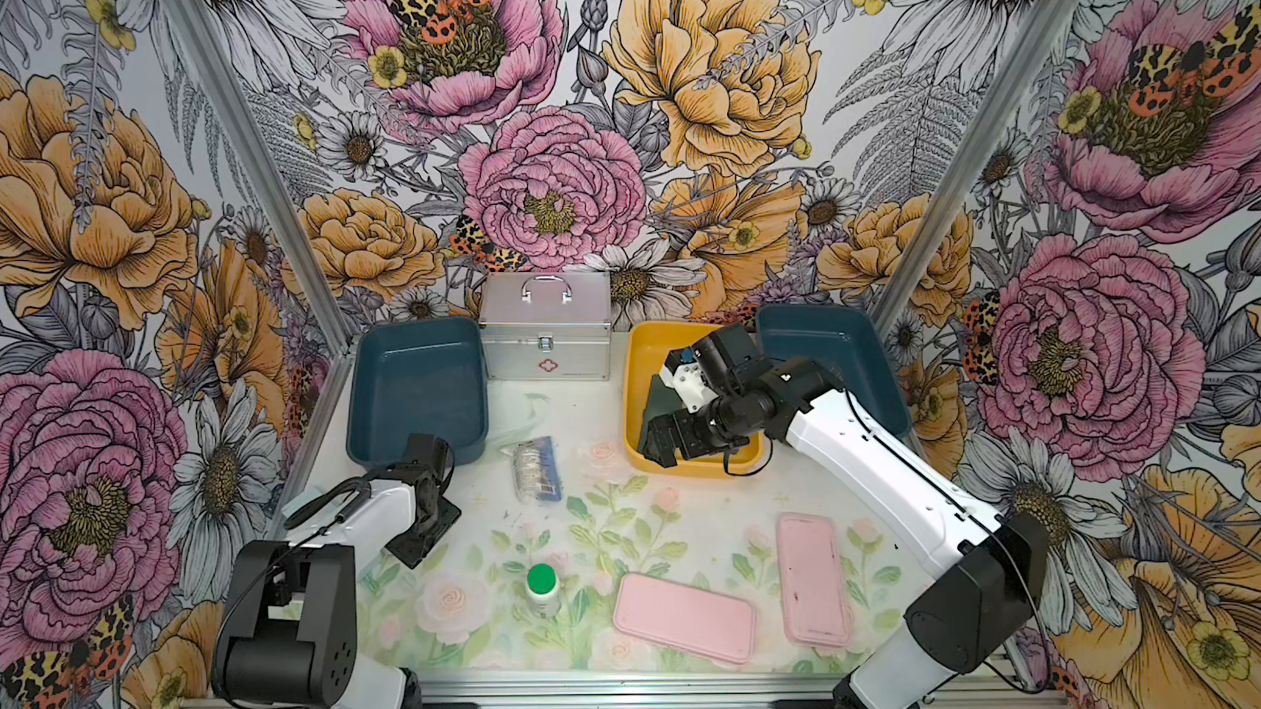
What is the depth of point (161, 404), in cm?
74.4
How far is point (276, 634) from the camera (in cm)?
45.1
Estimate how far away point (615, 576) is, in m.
0.90
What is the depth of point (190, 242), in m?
0.80
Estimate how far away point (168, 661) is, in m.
0.76
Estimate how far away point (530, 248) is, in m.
1.11
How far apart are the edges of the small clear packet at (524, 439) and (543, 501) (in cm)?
12.1
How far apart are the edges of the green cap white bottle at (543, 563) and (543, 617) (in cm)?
8.7
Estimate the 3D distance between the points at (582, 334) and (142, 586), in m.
0.75
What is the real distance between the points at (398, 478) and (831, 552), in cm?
67.6
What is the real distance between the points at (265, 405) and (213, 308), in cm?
20.4
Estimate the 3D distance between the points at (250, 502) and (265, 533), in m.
0.08
